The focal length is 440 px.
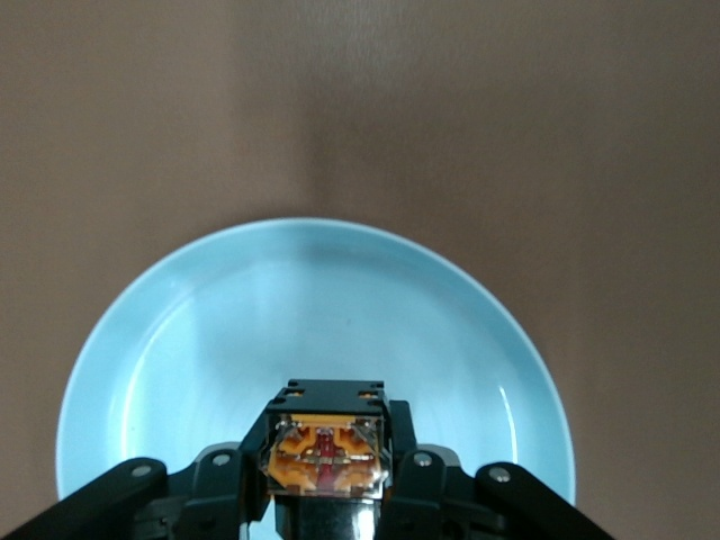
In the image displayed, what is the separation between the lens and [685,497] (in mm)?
167

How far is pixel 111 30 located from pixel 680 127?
8.78 inches

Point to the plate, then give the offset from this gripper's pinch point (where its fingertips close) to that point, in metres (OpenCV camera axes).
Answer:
(305, 305), offset (-0.012, -0.050, 0.005)

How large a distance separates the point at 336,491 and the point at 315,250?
8.5 centimetres

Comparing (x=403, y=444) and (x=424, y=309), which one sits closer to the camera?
(x=403, y=444)

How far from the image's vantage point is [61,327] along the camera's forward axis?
0.184 m

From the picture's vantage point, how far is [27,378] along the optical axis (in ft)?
0.614

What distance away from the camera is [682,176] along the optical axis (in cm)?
16.0

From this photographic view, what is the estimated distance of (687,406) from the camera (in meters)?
0.164

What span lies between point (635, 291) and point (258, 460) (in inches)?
5.75

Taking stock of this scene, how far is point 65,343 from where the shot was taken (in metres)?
0.185

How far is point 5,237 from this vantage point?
0.184 meters

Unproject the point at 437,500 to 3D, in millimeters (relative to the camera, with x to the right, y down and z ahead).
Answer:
(16, 50, 96)

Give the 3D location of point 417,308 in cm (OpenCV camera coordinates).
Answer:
(2.0, 1.3, 16.4)

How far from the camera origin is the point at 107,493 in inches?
4.02

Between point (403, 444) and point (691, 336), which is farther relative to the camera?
point (691, 336)

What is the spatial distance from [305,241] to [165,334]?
0.224 ft

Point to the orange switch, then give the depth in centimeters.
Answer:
[327,456], 12.0 centimeters

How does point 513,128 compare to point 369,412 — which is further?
point 513,128
